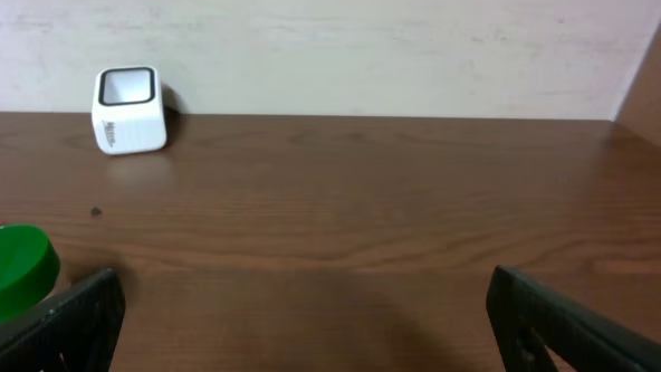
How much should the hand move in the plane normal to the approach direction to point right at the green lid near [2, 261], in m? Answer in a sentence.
The sideways and vertical offset from the gripper's axis to the green lid near [2, 261] is 0.175 m to the left and 0.065 m down.
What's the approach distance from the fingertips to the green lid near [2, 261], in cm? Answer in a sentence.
The gripper's remaining advance to be level with the green lid near [2, 261] is 9.5 cm.
